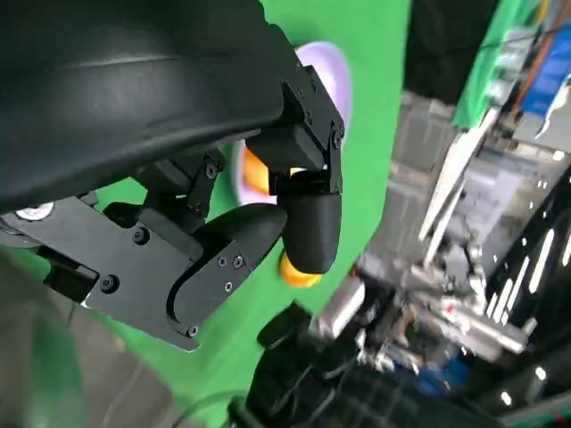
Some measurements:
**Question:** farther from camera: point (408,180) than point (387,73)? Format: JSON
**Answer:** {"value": true}

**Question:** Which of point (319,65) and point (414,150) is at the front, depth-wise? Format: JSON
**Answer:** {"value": "point (319,65)"}

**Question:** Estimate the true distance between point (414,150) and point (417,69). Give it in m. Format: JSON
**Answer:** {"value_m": 0.36}

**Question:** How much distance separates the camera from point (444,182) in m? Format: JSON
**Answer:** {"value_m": 1.43}

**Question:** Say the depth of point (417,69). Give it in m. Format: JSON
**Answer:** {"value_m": 1.03}

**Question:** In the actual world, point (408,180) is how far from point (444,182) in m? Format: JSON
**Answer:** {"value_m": 0.14}

